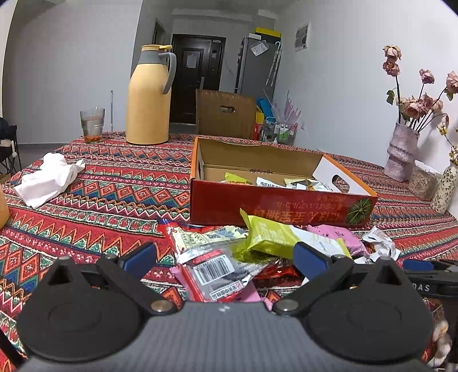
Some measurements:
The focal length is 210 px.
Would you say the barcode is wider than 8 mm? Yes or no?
Yes

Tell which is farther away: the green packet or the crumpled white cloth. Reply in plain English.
The crumpled white cloth, it's more distant.

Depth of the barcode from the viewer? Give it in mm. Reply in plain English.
168 mm from the camera.

